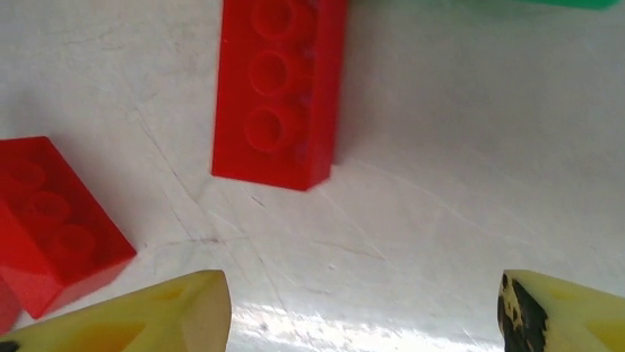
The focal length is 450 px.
best vertical move in the frame to get away from the single red brick located at <277, 92>: down
The sideways direction that takes the gripper toward the single red brick located at <277, 92> is left.
